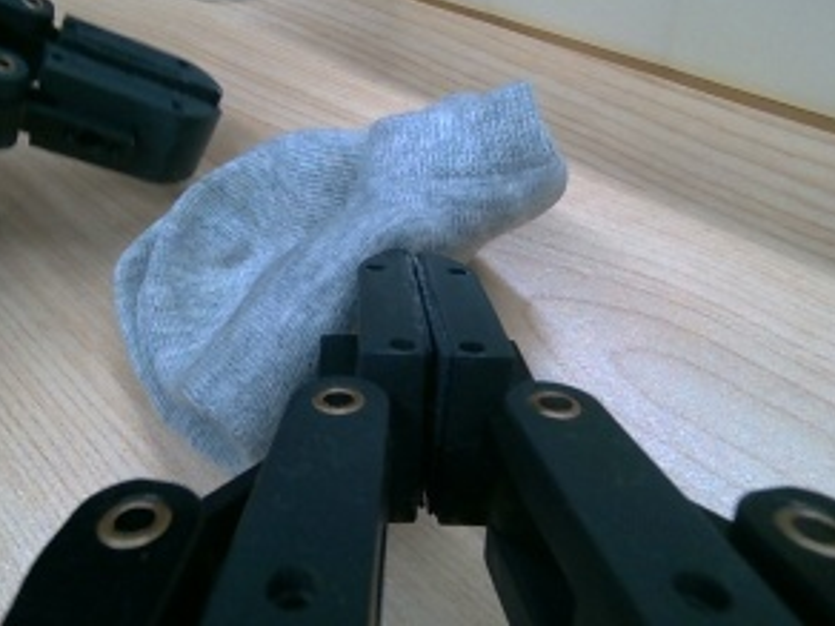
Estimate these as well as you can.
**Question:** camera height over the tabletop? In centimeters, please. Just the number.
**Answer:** 11.7

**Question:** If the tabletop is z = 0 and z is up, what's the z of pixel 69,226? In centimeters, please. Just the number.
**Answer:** 0.0

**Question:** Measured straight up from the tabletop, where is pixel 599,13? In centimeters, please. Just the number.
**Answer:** 1.5

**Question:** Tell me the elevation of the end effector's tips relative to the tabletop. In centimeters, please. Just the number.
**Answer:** 2.3

